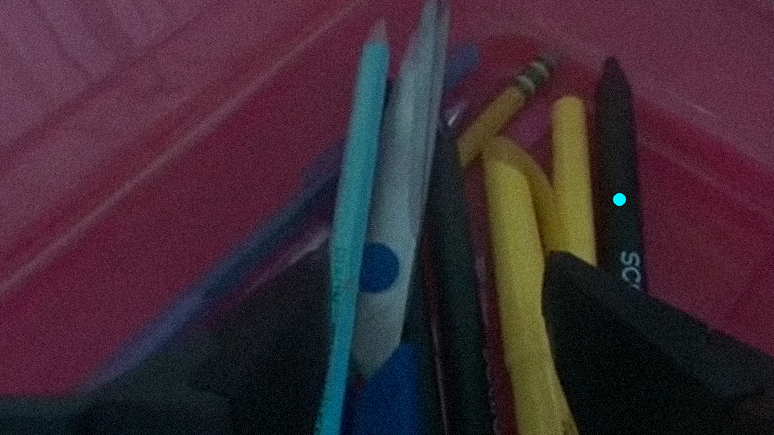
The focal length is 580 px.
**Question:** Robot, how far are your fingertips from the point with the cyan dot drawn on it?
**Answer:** About 5.0 cm.

